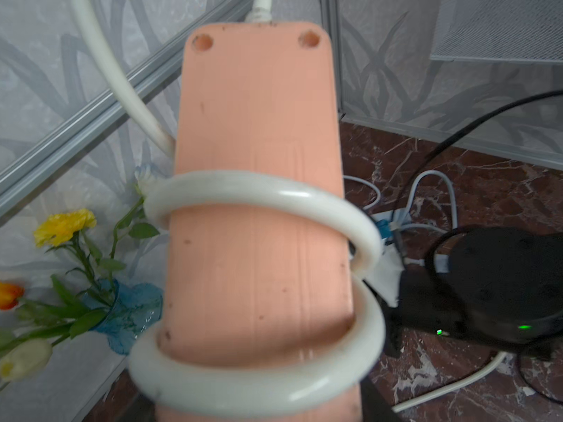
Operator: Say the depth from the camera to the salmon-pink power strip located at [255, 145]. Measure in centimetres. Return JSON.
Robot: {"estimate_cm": 7}
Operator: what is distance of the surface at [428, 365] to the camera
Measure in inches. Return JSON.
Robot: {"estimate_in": 16}
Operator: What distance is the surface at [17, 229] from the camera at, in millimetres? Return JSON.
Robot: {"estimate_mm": 303}
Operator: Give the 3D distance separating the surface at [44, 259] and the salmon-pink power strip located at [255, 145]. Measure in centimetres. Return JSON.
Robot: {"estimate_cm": 47}
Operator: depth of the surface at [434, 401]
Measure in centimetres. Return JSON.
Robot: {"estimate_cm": 37}
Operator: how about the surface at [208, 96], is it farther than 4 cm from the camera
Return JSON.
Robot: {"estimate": true}
